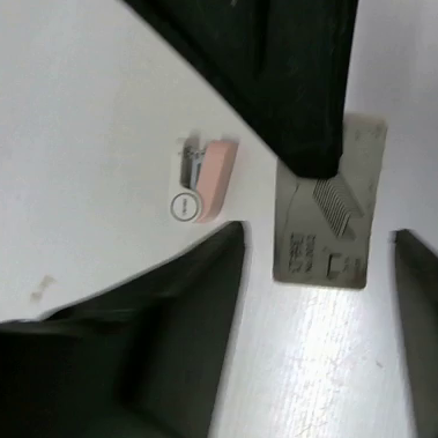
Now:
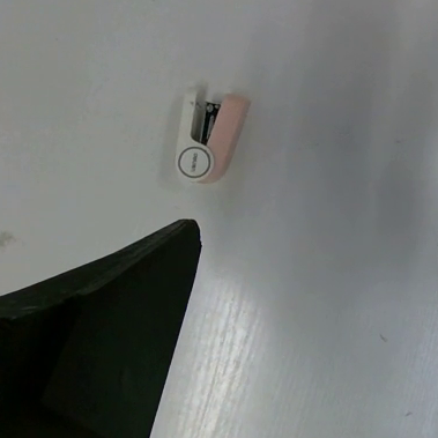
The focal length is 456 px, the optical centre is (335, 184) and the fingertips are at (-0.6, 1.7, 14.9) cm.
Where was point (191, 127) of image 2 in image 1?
[180, 175]
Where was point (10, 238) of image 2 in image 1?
[52, 280]
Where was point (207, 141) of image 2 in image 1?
[195, 186]
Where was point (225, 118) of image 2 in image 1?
[210, 163]
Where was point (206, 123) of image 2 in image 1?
[194, 170]
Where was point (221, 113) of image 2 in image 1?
[206, 160]
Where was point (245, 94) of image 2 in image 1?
[234, 136]
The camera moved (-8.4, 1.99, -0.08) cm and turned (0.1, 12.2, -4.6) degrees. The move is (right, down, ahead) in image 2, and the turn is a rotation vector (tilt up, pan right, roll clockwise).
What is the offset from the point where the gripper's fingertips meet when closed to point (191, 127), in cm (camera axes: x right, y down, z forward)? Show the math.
Same point in image 1: (180, 175)
Lens distortion: small
Without the rotation = (180, 175) rotated by (-0.1, -12.2, 4.6) degrees = (63, 157)
Disparity in x = 63 - 191 = -128 px
Pixels from centre = 63 - 335 = -272 px
Depth = (focal length * move right - pixels from centre * move ahead) / disparity = (456 * (-8.4) - (-272) * (-0.08)) / (-128) = (-3830.4 - 21.76) / (-128) = -3852.16 / (-128) = 30.1 cm
Right of the camera = (x - centre x) * depth / focal length = (191 - 335) * 30.1 / 456 = -9.5 cm
Down from the camera = (y - centre y) * depth / focal length = (127 - 184) * 30.1 / 456 = -3.8 cm
Offset = (right, down, depth) - fingertips = (-9.5, -3.8, 30.1) - (-0.6, 1.7, 14.9) = (-8.9, -5.5, 15.2) cm
Would closing now pinch that exact spot? no
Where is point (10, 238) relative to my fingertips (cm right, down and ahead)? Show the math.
Same point in image 1: (52, 280)
Lens distortion: small
Without the rotation = (52, 280) rotated by (-0.1, -12.2, 4.6) degrees = (-115, 267)
Disparity in x = -115 - 10 = -125 px
Pixels from centre = -115 - 335 = -450 px
Depth = (focal length * move right - pixels from centre * move ahead) / disparity = (456 * (-8.4) - (-450) * (-0.08)) / (-125) = (-3830.4 - 36) / (-125) = -3866.4 / (-125) = 30.9 cm
Right of the camera ≈ -22.3 cm
Down from the camera ≈ 3.7 cm
Offset = (right, down, depth) - fingertips = (-22.3, 3.7, 30.9) - (-0.6, 1.7, 14.9) = (-21.7, 2.0, 16.0) cm
Would closing now pinch that exact spot? no
